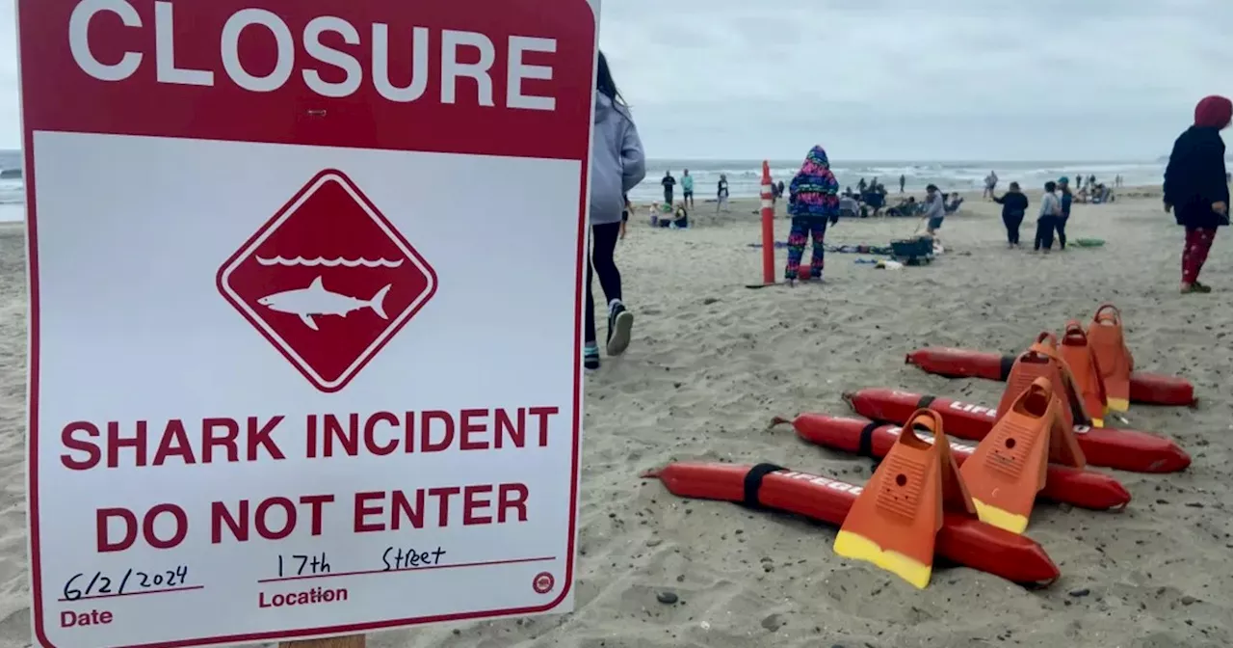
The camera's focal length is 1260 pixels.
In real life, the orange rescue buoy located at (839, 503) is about 4 feet long.
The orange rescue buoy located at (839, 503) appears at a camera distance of 12 feet.
